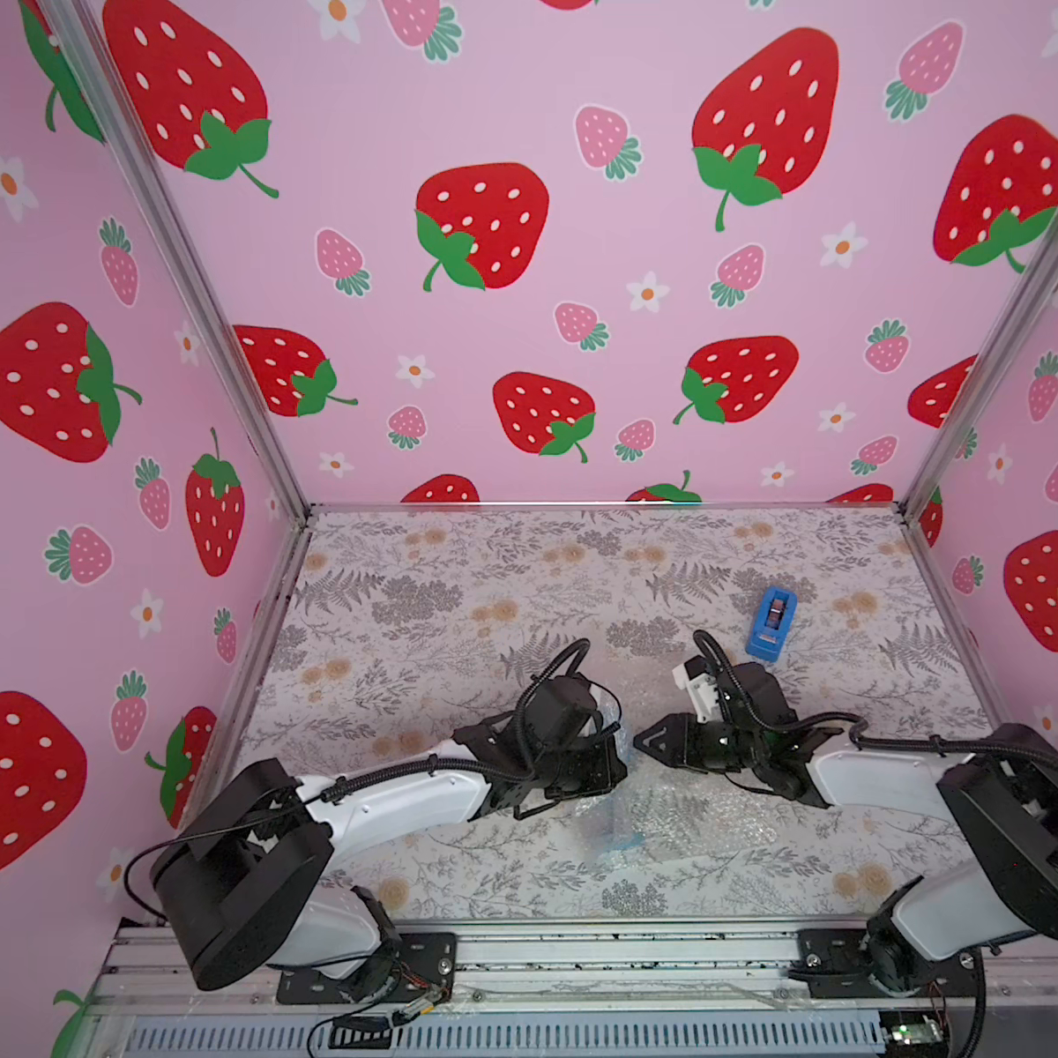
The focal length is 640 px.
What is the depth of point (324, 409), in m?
1.109
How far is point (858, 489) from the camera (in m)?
1.265
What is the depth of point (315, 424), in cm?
111.3
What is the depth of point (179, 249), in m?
0.862
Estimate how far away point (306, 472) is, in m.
1.206
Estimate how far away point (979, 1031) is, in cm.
69.6
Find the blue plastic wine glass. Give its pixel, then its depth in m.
(607, 827), 0.794 m
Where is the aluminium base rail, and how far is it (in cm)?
(519, 988), 74.5 cm
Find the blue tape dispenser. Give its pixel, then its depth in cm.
(774, 615), 102.6 cm
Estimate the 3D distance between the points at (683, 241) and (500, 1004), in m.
1.002
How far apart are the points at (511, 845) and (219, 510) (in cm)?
68.3
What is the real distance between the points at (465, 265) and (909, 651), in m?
0.908
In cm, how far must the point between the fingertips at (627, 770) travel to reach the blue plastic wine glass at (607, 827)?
7.6
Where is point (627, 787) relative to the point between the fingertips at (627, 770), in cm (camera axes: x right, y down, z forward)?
0.5, 4.1, 5.4
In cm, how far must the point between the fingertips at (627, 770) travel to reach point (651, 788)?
8.0
